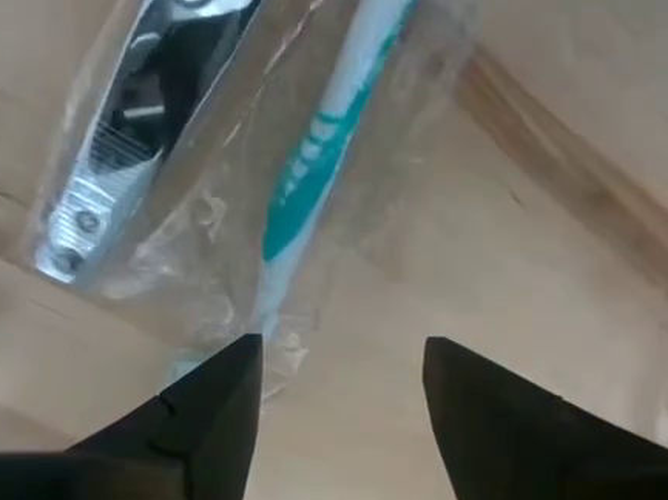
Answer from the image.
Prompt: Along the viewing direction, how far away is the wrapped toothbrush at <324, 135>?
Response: 0.093 m

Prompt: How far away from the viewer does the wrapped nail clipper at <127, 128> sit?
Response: 0.092 m

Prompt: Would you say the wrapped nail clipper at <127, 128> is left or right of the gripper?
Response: left

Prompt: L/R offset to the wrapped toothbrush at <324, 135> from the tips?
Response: left: 0.007 m

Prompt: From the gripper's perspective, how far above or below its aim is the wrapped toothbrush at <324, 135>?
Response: up: 0.046 m

